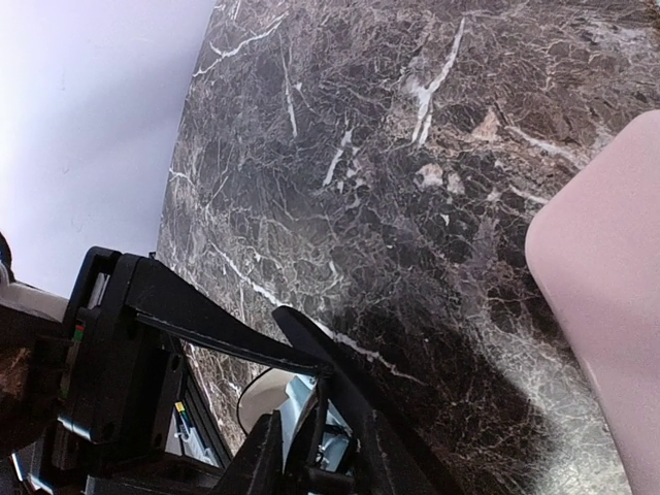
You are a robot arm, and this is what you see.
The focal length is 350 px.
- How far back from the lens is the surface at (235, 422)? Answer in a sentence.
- The surface at (235, 422) appears at a camera distance of 0.319 metres.
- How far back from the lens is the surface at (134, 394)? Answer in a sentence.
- The surface at (134, 394) appears at a camera distance of 0.130 metres.
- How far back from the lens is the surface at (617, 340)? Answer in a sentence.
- The surface at (617, 340) appears at a camera distance of 0.070 metres.
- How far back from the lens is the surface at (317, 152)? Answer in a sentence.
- The surface at (317, 152) appears at a camera distance of 0.228 metres.
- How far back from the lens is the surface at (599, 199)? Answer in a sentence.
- The surface at (599, 199) appears at a camera distance of 0.077 metres.
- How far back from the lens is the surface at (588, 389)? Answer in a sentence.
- The surface at (588, 389) appears at a camera distance of 0.096 metres.
